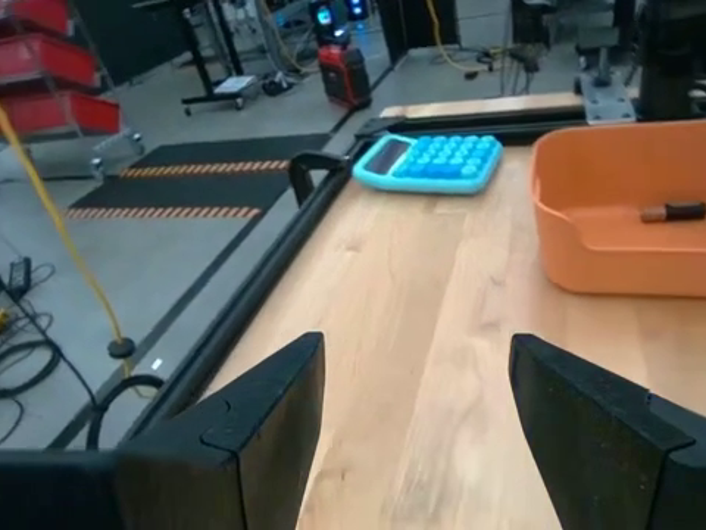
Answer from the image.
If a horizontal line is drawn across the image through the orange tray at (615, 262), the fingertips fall below it.
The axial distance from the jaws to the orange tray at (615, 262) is 21.3 centimetres.
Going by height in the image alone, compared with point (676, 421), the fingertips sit higher.
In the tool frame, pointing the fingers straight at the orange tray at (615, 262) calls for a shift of 14.9 centimetres to the right and 5.1 centimetres down.
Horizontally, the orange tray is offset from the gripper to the right.
